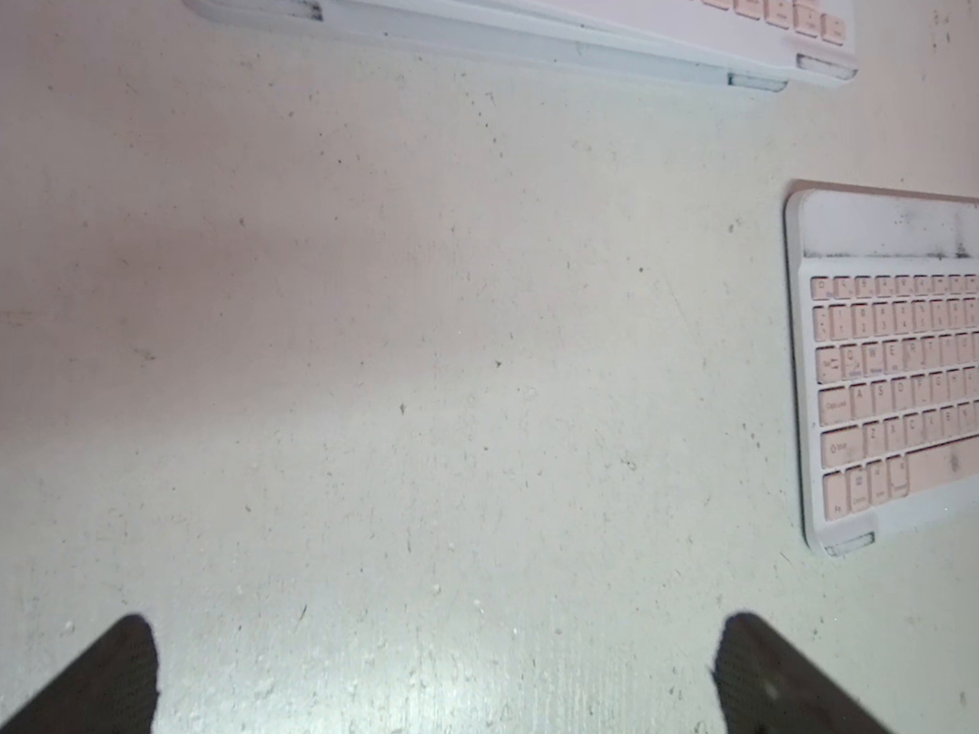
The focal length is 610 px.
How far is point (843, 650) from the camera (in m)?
0.271
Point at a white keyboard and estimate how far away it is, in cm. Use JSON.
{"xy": [919, 281], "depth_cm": 30.8}
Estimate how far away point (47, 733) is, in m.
0.070
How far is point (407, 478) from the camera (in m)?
0.182
